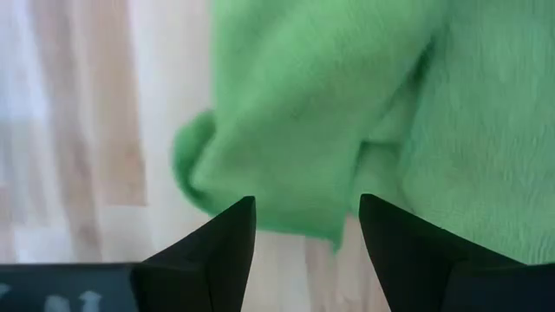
<question>Give me the direct distance from the surface at (250, 76) to the cloth at pixel (348, 113).</question>
<answer>1.8 inches</answer>
<question>Compute the depth of the surface at (250, 76) in camera coordinates.</question>
<answer>4.8 inches</answer>
<question>Work out how far the cloth at pixel (348, 113) is from the camera's viewpoint.</question>
<answer>4.6 inches</answer>
<question>How far away from the viewer does the surface at (258, 165) sit?</question>
<answer>5.1 inches</answer>
<question>Please verify whether the lens is less than 1 inch from the surface at (432, 243).</question>
<answer>No</answer>
